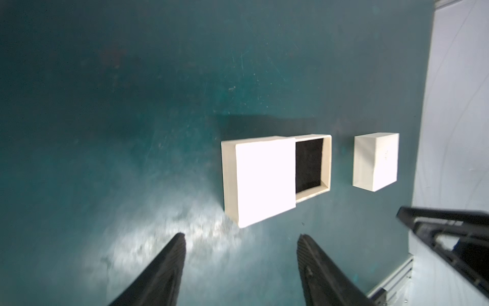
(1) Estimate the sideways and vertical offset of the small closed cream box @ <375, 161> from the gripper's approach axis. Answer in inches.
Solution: right 9.1; down 2.5
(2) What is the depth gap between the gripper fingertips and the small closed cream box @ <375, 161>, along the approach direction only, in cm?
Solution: 19.1
